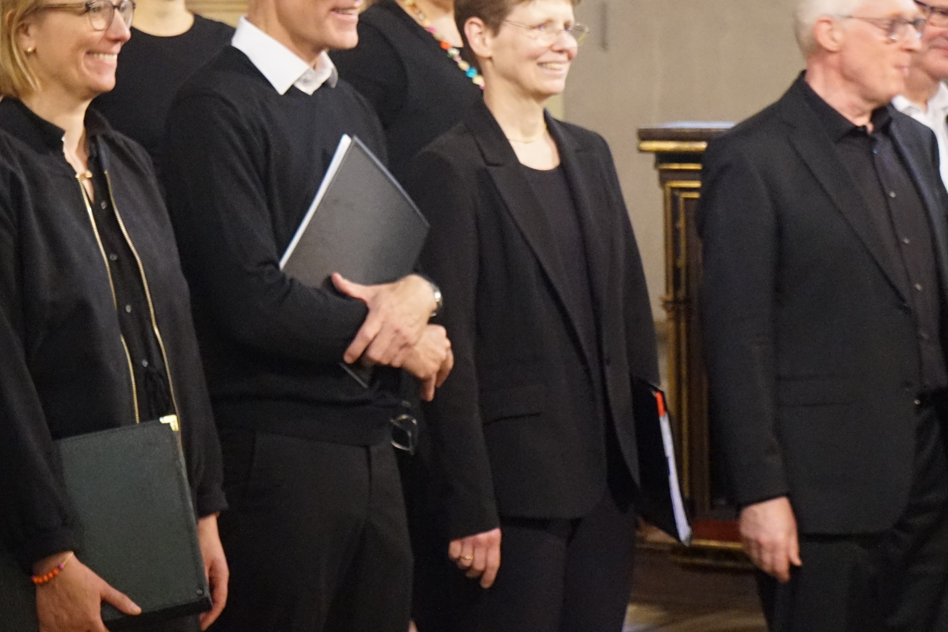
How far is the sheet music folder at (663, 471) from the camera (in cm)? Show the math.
Endpoints: (637, 378), (668, 534)
Real size ≈ 26.2 cm
Size in the image = √((668 - 637)² + (534 - 378)²) = 159 px
Focal length ≈ 3850 px
Depth = focal length · real size / size in the image = 3850 · 26.2 / 159 = 634.4 cm
